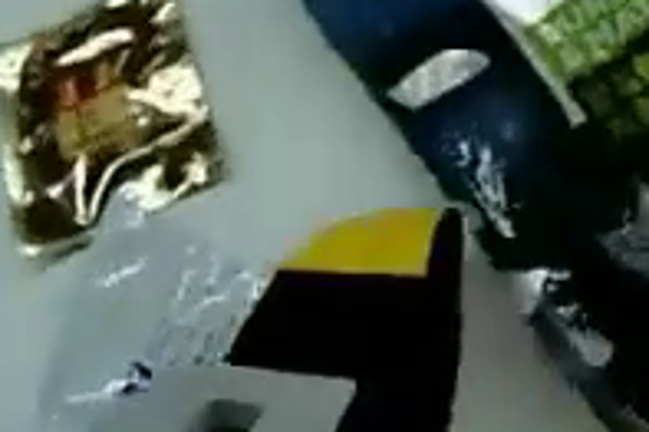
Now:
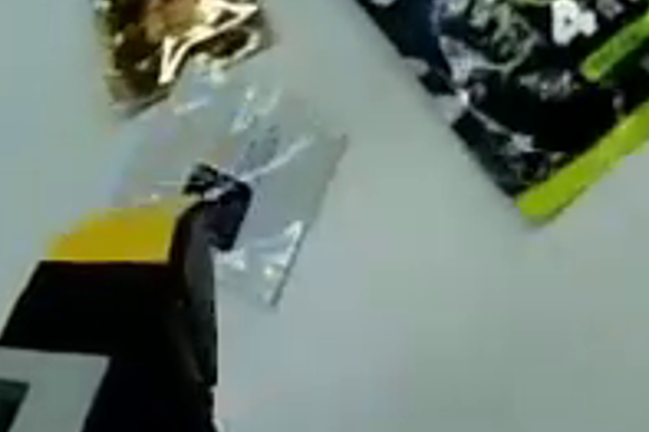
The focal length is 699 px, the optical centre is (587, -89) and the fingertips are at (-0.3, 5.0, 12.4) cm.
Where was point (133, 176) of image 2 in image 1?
[56, 365]
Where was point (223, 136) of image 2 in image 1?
[162, 324]
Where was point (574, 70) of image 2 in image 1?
out of view
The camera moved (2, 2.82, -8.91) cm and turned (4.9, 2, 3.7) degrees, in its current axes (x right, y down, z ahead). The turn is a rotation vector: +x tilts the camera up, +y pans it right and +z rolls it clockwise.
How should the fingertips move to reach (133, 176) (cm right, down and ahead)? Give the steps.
Same point in image 1: (56, 365)
Lens distortion: too large to triangulate
Depth by eye ≈ 17.3 cm
Right of the camera ≈ -14.2 cm
Down from the camera ≈ 8.3 cm
Offset = (right, down, depth) - fingertips = (-14.2, 8.3, 17.3) - (-0.3, 5.0, 12.4) = (-13.9, 3.3, 4.9) cm
Between the fingers? no
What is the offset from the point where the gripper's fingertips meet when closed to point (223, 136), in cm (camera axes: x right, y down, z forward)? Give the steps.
Same point in image 1: (162, 324)
Lens distortion: too large to triangulate
Depth by eye ≈ 18.8 cm
Right of the camera ≈ -11.3 cm
Down from the camera ≈ 7.0 cm
Offset = (right, down, depth) - fingertips = (-11.3, 7.0, 18.8) - (-0.3, 5.0, 12.4) = (-11.0, 2.0, 6.4) cm
Between the fingers? no
